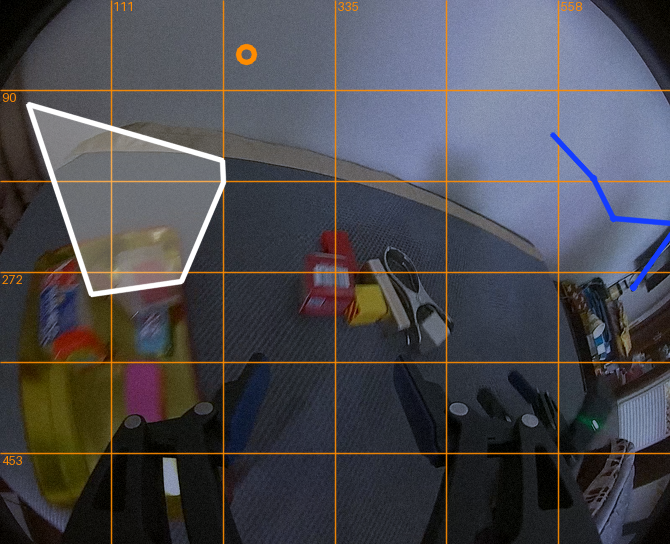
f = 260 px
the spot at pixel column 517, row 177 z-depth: 442 mm
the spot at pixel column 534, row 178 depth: 435 mm
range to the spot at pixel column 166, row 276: 195 mm
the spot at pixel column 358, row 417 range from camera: 226 mm
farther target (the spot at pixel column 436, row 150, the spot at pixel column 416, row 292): the spot at pixel column 436, row 150
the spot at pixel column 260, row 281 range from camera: 266 mm
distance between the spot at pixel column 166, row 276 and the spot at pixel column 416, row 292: 271 mm
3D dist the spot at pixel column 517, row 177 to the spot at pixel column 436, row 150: 233 mm
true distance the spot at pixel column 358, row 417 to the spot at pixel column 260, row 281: 172 mm
